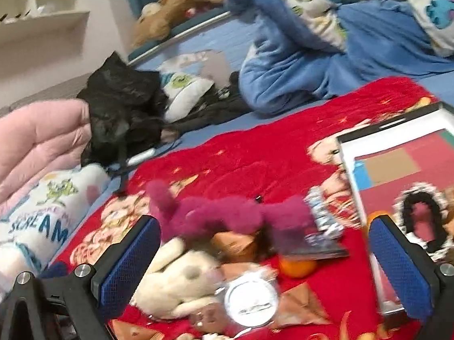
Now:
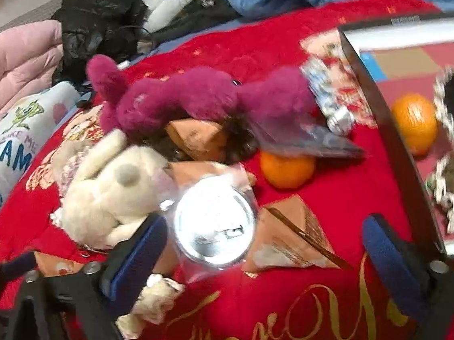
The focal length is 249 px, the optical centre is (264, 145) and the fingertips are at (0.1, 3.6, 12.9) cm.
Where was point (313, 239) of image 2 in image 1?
[312, 308]
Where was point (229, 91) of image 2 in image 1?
[256, 214]
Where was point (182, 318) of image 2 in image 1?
out of view
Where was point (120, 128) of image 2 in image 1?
[177, 236]
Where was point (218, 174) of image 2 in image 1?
[253, 270]
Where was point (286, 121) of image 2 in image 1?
[296, 234]
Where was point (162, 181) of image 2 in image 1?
[215, 276]
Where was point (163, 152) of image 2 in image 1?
[212, 253]
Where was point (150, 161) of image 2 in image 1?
[205, 263]
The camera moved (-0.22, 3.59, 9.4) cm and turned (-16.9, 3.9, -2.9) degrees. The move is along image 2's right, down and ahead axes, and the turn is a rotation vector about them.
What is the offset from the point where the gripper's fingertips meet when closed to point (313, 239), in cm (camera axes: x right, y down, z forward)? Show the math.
In image 1: (312, 308)
Lens distortion: too large to triangulate
Depth: about 11.1 cm
Right of the camera: about 2.4 cm
Down from the camera: about 4.5 cm
Offset = (right, down, depth) - fingertips = (2.4, 4.5, 11.1) - (0.1, 3.6, 12.9) = (2.3, 0.9, -1.8) cm
Would closing now pinch that exact spot? maybe
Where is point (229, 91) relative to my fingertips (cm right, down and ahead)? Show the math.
In image 1: (256, 214)
Lens distortion: too large to triangulate
Depth: about 18.2 cm
Right of the camera = (x - centre x) * depth / focal length = (229 - 264) * 18.2 / 249 = -2.6 cm
Down from the camera = (y - centre y) * depth / focal length = (91 - 145) * 18.2 / 249 = -3.9 cm
Offset = (right, down, depth) - fingertips = (-2.6, -3.9, 18.2) - (0.1, 3.6, 12.9) = (-2.7, -7.5, 5.3) cm
Would closing now pinch that exact spot? no
